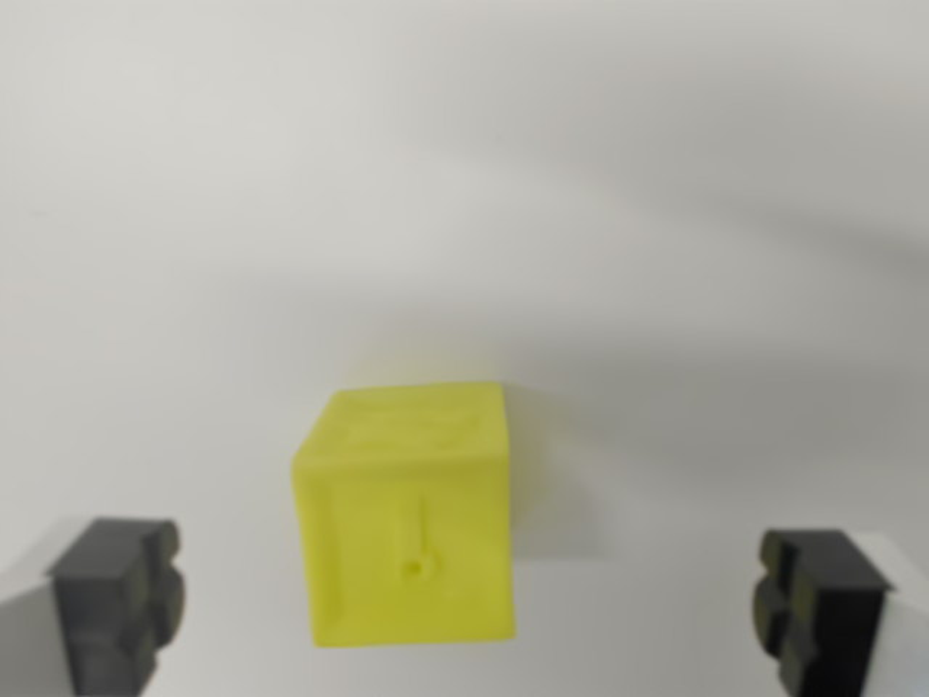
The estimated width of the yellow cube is 5 cm.
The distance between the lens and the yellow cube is 18 cm.
